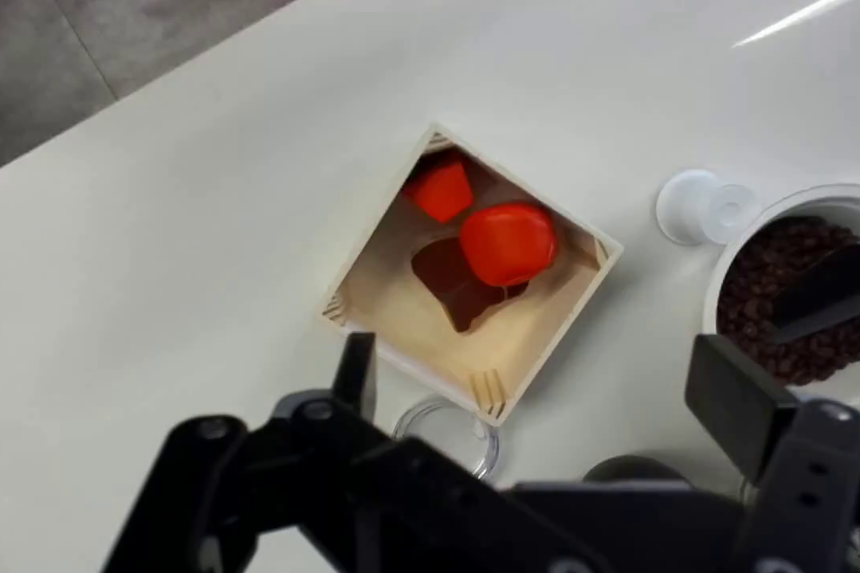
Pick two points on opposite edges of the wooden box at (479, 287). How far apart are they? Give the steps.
True span ≈ 13.9 cm
Opposite edges: (378, 221), (559, 339)
Span in the image = sqrt((559 - 378)^2 + (339 - 221)^2) = 216 px
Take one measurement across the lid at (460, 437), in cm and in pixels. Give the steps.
True span ≈ 7.5 cm
Opposite edges: (406, 412), (498, 456)
Span in the image = sqrt((498 - 406)^2 + (456 - 412)^2) = 102 px
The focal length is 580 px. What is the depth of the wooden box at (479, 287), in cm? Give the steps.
Depth = focal length * true span / span in the image = 580 * 13.9 / 216 = 37.3 cm
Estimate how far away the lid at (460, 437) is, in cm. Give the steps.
Depth = focal length * true span / span in the image = 580 * 7.5 / 102 = 42.6 cm
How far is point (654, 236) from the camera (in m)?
0.397
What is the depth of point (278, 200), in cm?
38.5
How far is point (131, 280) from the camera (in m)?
0.393
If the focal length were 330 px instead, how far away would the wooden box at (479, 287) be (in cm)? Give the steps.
Depth = focal length * true span / span in the image = 330 * 13.9 / 216 = 21.2 cm
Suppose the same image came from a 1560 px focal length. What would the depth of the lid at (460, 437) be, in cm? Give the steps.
Depth = focal length * true span / span in the image = 1560 * 7.5 / 102 = 114.7 cm
